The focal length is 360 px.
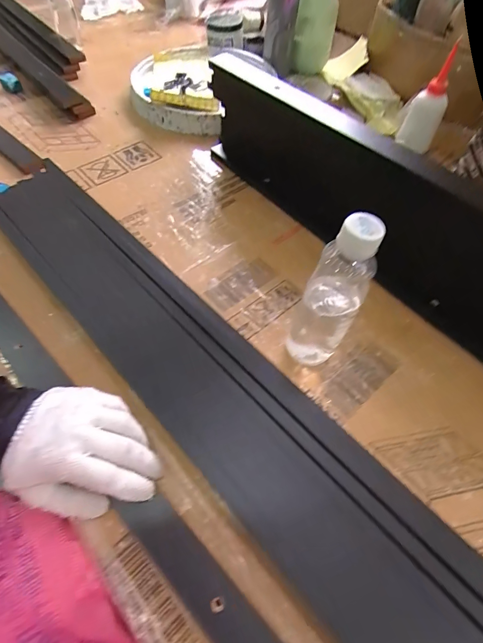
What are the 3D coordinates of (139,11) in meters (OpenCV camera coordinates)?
(-0.232, -0.704, 0.812)

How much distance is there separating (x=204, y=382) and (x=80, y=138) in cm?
51.5

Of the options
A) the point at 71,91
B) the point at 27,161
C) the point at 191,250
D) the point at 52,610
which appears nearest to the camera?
the point at 52,610

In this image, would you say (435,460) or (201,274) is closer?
(435,460)

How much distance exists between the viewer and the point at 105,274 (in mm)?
447

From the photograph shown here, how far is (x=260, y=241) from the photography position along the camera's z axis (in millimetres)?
512

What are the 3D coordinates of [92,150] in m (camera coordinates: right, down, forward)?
(-0.258, -0.297, 0.621)

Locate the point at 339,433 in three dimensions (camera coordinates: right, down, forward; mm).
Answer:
(92, 105, 334)

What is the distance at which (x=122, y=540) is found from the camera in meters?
0.308

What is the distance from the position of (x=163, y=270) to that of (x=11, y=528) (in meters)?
0.308

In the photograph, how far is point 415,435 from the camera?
37.3cm

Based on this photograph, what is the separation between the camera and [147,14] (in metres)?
0.821

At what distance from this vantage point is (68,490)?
1.013 feet

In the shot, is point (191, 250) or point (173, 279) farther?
point (191, 250)

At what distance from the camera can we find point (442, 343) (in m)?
0.436

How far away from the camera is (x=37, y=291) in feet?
1.493

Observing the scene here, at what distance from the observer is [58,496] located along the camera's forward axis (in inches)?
12.09

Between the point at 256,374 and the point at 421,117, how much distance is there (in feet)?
1.730

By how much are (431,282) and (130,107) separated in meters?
0.593

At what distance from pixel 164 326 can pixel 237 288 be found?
11.2 centimetres

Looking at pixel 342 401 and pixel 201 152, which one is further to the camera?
pixel 201 152

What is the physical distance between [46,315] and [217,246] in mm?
238

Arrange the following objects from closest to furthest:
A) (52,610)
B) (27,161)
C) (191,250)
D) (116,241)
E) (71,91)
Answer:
(52,610), (116,241), (191,250), (27,161), (71,91)
